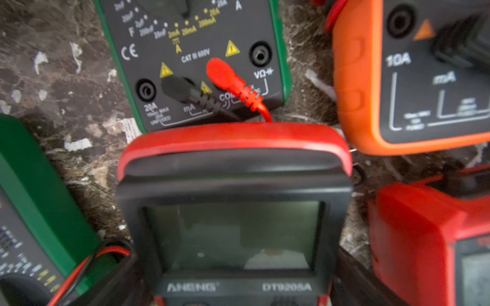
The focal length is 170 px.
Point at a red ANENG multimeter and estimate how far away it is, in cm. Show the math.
Pixel: (233, 195)
Edge pixels: (123, 214), (344, 214)
Span in the image = 344 − 123 = 221 px
Real span ≈ 7.5 cm
Distance = focal length × real span ÷ span in the image = 170 × 7.5 ÷ 221 = 5.8 cm
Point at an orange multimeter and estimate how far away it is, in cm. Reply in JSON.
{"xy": [412, 48], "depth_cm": 5.9}
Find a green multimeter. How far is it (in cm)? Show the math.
Pixel: (166, 36)
Edge pixels: (118, 66), (284, 44)
Span in the image = √((284 − 118)² + (66 − 44)²) = 167 px
Real span ≈ 7.6 cm
Distance = focal length × real span ÷ span in the image = 170 × 7.6 ÷ 167 = 7.7 cm
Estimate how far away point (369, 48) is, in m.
0.061
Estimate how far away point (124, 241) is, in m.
0.124
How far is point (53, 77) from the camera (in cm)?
10.7
